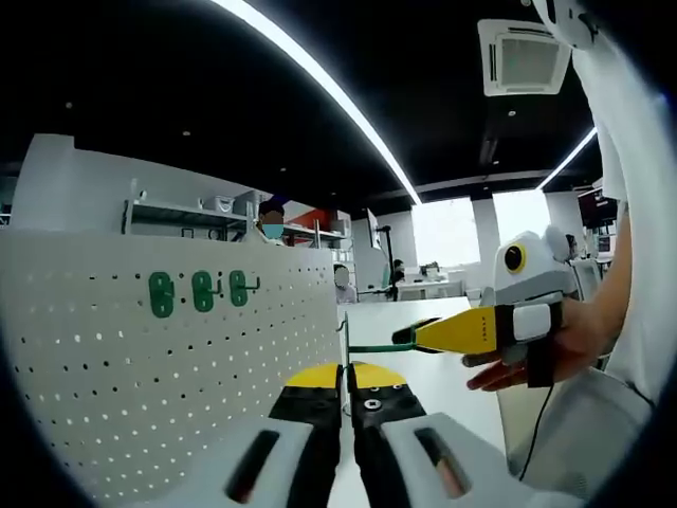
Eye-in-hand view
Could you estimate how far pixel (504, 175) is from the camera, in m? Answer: around 3.828 meters
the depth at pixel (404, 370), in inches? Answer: around 23.8 inches
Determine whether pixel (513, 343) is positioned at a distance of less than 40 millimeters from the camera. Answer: no
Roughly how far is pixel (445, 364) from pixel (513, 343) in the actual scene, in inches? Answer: around 23.6 inches
